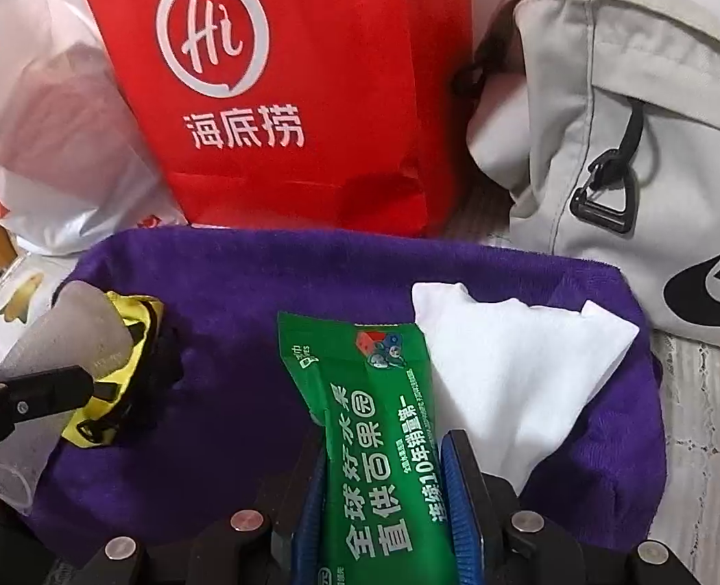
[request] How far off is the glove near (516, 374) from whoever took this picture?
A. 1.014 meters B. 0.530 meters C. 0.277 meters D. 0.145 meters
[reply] D.
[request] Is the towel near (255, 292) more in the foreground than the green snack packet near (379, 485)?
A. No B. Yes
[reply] A.
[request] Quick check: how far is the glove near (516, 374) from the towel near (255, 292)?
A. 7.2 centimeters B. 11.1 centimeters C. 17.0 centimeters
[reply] C.
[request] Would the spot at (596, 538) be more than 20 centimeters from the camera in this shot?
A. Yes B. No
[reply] B.
